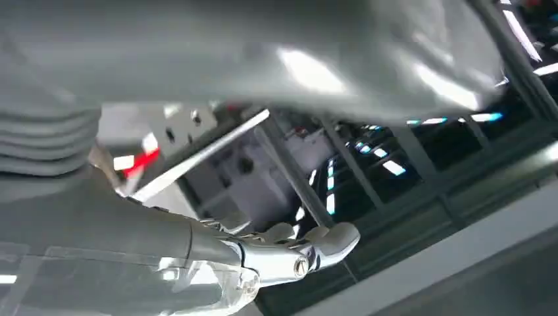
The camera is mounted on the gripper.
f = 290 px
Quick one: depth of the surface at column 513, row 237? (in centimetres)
270.3 centimetres
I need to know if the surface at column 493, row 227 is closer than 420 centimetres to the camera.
Yes
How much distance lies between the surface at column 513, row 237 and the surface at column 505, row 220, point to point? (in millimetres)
164 millimetres
